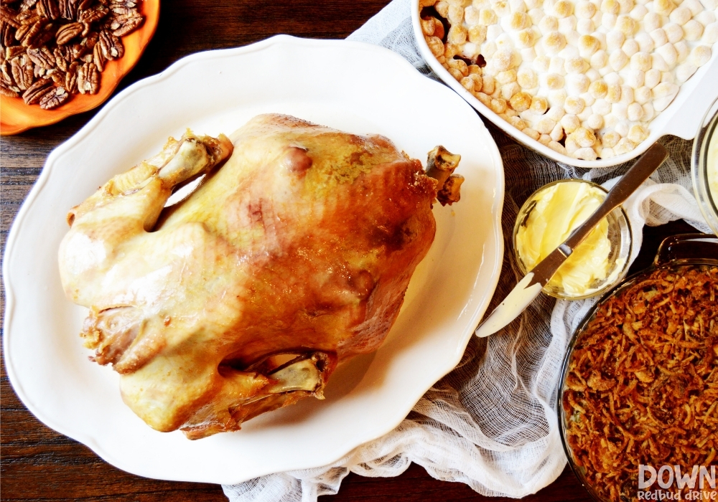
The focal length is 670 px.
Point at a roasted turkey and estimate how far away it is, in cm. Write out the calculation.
Location: (248, 267)
Edges: (85, 344), (455, 166)
Apparent size = √((455 - 85)² + (344 - 166)²) = 411 px
Actual size ≈ 28.6 cm
Distance from the camera = focal length × actual size / apparent size = 670 × 28.6 / 411 = 46.6 cm
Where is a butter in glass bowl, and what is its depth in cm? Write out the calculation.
Location: (558, 226)
Edges: (532, 195), (614, 282)
Apparent size = √((614 - 532)² + (282 - 195)²) = 120 px
Actual size ≈ 10.3 cm
Distance from the camera = focal length × actual size / apparent size = 670 × 10.3 / 120 = 57.5 cm
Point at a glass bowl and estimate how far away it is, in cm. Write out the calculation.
Location: (614, 238)
Edges: (519, 214), (627, 268)
Apparent size = √((627 - 519)² + (268 - 214)²) = 121 px
Actual size ≈ 10.3 cm
Distance from the camera = focal length × actual size / apparent size = 670 × 10.3 / 121 = 57.0 cm
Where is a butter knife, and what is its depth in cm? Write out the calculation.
Location: (569, 244)
Edges: (480, 336), (663, 147)
Apparent size = √((663 - 480)² + (336 - 147)²) = 263 px
Actual size ≈ 21.7 cm
Distance from the camera = focal length × actual size / apparent size = 670 × 21.7 / 263 = 55.3 cm
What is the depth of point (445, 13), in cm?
59.2
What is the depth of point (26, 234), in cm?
57.0
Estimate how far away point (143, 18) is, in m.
0.584
